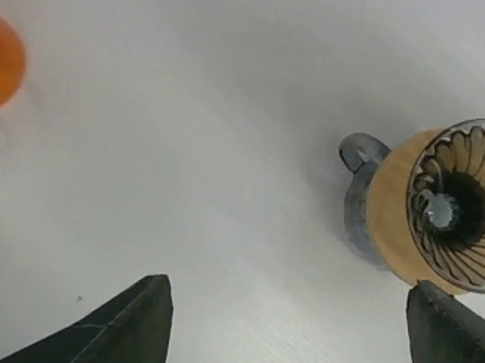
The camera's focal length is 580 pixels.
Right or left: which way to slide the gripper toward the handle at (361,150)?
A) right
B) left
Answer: A)
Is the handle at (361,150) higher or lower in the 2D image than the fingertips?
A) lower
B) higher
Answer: B)
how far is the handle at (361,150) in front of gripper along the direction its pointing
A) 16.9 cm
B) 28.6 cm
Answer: B)
